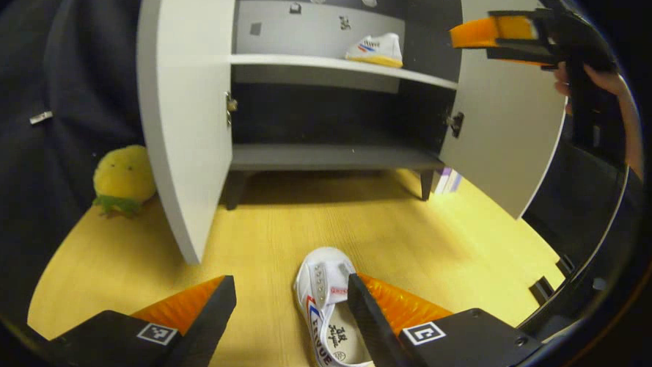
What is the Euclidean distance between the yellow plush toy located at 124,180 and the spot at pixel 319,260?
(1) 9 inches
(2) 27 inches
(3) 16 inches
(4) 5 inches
3
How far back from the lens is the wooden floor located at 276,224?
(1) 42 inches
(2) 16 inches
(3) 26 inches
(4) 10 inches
2
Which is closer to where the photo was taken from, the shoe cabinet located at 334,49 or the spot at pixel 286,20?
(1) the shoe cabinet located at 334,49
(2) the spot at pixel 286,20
2
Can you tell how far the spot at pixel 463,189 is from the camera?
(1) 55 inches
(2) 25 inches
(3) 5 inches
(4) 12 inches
2
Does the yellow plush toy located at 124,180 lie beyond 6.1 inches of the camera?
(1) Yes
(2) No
1
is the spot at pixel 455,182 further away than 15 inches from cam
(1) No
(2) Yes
2
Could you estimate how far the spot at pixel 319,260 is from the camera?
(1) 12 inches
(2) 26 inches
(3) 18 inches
1
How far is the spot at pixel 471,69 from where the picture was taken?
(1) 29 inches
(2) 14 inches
2
